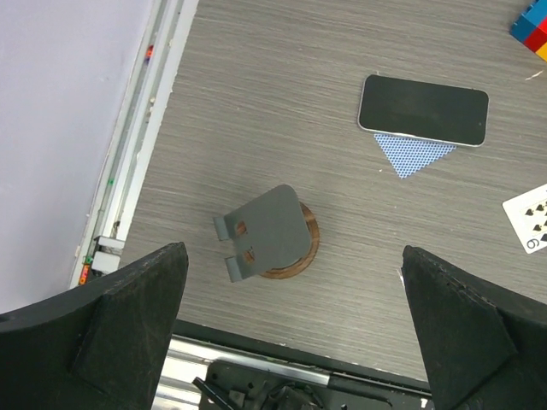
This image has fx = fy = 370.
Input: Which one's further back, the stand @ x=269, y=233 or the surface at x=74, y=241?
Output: the surface at x=74, y=241
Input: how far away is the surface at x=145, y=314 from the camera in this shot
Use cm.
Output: 11.3 centimeters
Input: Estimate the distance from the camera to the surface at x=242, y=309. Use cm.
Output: 41.4 centimeters
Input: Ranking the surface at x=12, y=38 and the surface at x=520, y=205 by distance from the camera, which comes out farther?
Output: the surface at x=520, y=205
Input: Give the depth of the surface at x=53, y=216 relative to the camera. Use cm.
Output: 44.0 centimeters
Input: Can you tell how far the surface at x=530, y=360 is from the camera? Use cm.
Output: 6.4 centimeters
